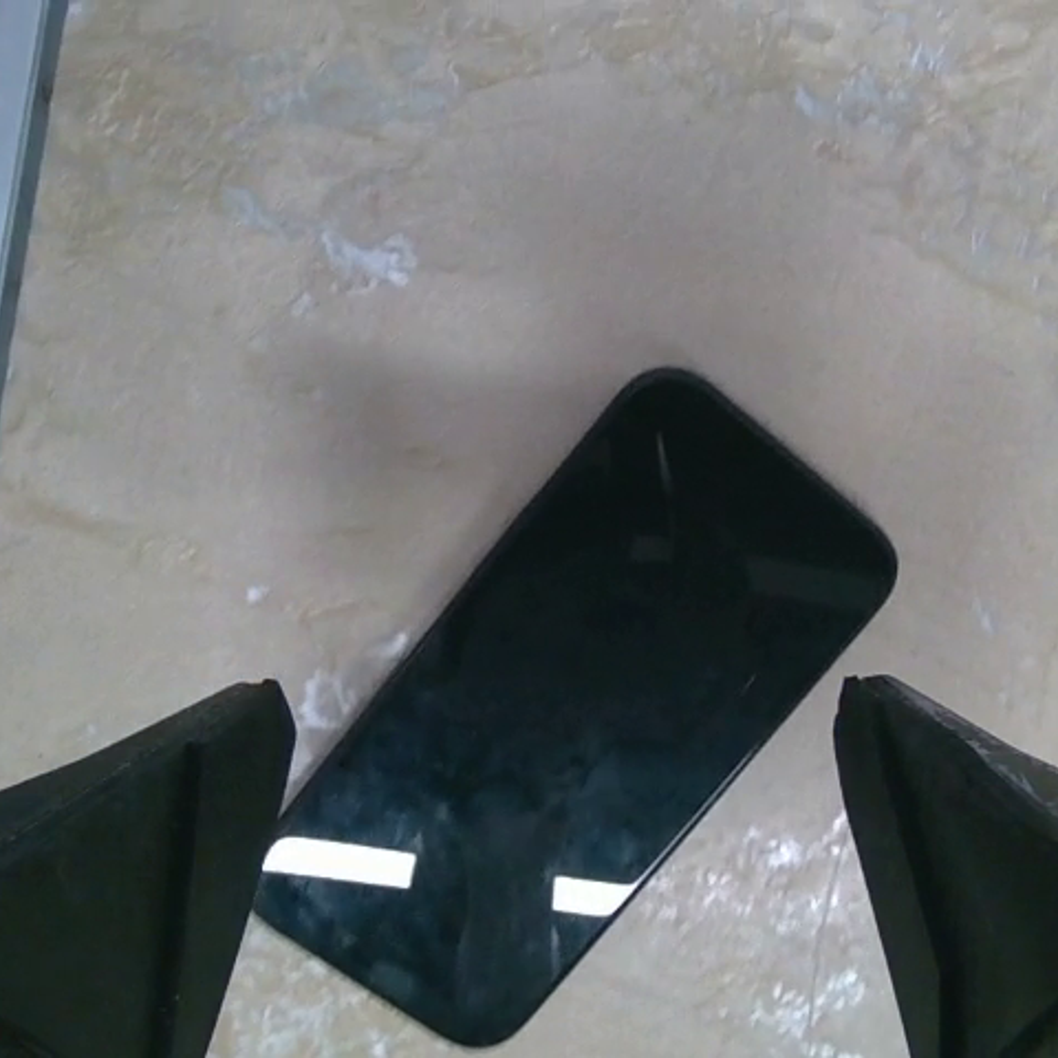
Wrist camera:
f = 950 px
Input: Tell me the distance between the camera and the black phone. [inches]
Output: I'd estimate 7.8 inches.
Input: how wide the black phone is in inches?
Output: About 2.8 inches across.
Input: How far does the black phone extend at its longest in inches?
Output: It comes to about 5.9 inches.
